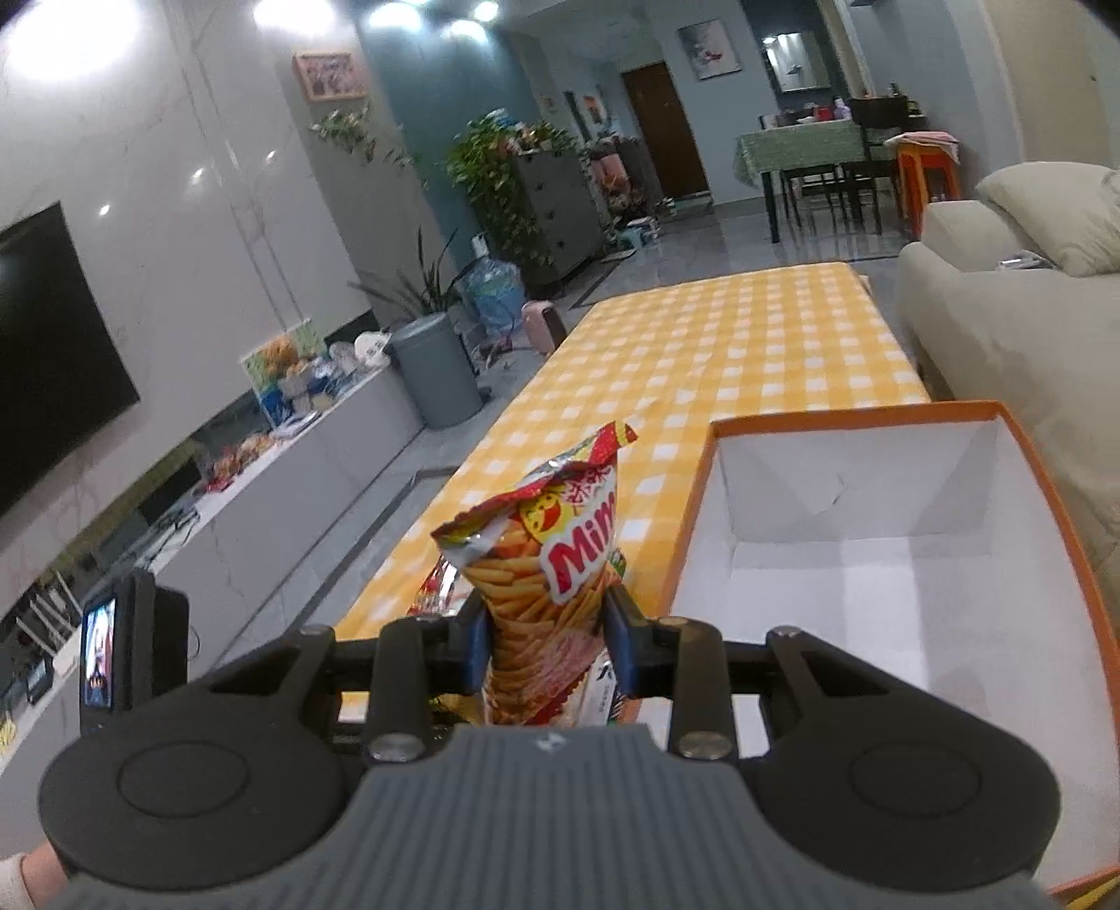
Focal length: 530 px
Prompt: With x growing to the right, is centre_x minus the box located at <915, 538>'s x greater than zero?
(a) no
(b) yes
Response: a

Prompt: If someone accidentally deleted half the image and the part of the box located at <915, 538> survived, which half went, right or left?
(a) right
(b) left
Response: b

